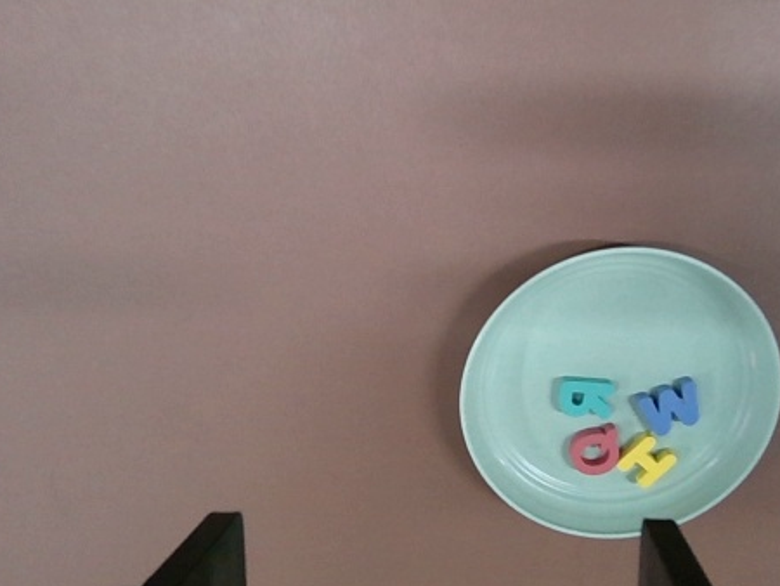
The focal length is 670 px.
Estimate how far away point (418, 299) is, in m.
0.42
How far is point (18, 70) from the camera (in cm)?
36.9
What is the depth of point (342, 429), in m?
0.45
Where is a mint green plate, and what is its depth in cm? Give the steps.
Pixel: (640, 318)
Endpoints: (465, 434), (777, 347)
Apparent span = sqrt((777 - 465)^2 + (434 - 347)^2) = 324 px
True span ≈ 19.9 cm
Depth = focal length * true span / apparent span = 670 * 19.9 / 324 = 41.2 cm
